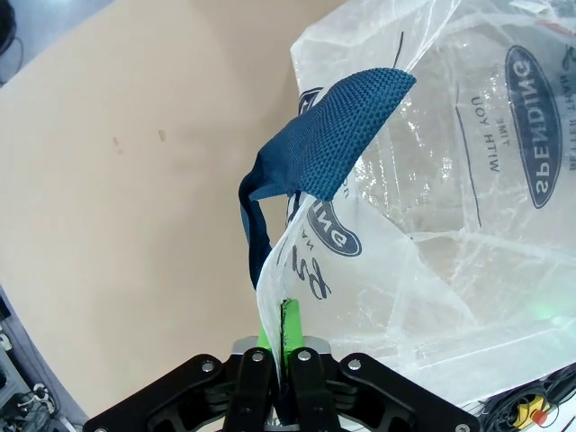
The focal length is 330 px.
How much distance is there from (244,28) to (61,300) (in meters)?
0.43

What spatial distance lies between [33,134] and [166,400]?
427 mm

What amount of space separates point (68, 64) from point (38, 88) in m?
0.06

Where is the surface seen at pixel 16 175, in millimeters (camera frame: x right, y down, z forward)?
(-379, -62, 339)

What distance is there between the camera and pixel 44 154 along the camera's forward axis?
1.100 feet

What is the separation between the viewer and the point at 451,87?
309 mm

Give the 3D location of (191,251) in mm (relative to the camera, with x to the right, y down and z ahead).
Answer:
(-110, 35, 362)

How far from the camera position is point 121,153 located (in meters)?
0.34

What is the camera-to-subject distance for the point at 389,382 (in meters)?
0.09

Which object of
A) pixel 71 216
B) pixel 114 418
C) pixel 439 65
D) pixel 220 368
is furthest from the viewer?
pixel 71 216

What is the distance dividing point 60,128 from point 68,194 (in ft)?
0.28

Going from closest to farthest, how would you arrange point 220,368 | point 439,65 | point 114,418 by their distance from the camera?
point 114,418 < point 220,368 < point 439,65

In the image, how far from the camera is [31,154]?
1.097 feet

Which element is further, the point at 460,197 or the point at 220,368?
the point at 460,197

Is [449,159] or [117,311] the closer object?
[449,159]

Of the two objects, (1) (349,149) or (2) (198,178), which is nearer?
(1) (349,149)

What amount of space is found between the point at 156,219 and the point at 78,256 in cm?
13.2

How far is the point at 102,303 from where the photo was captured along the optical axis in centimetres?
37.8

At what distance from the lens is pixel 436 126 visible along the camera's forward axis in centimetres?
32.6

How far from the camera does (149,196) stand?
0.35 metres

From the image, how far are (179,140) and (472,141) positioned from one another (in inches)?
12.85

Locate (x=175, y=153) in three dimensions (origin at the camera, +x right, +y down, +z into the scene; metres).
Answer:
(-0.123, -0.074, 0.339)

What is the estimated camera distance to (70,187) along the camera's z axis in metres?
0.34
